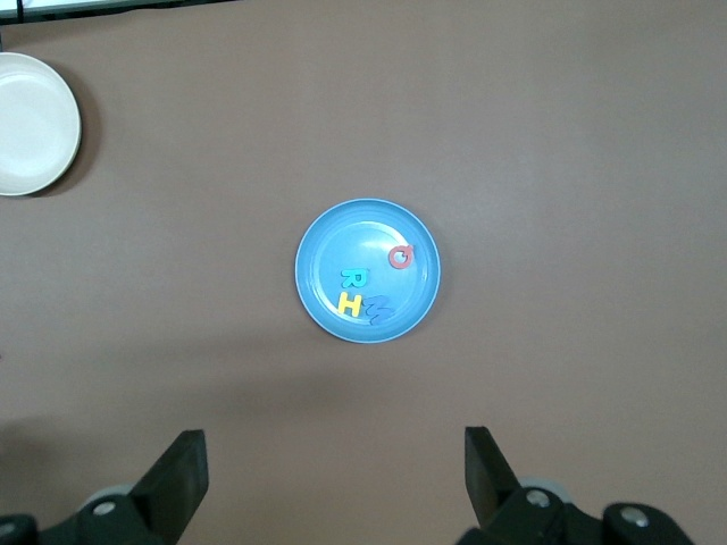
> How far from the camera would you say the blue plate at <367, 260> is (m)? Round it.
Estimated at 0.62 meters.
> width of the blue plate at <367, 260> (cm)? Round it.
I'd put it at 20 centimeters.
